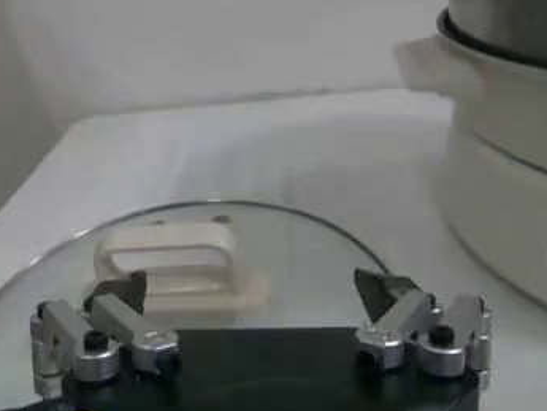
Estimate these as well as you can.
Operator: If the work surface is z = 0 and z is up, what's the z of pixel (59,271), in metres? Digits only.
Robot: 0.000
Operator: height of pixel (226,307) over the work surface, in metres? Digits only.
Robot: 0.026
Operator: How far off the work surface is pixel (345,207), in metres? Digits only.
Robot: 0.000
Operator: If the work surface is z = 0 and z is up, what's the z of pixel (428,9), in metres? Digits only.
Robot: 0.093
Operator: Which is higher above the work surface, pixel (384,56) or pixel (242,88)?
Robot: pixel (384,56)
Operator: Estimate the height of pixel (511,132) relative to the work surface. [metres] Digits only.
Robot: 0.107
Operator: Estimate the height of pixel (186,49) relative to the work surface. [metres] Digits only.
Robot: 0.075
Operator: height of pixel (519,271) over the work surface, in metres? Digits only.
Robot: 0.023
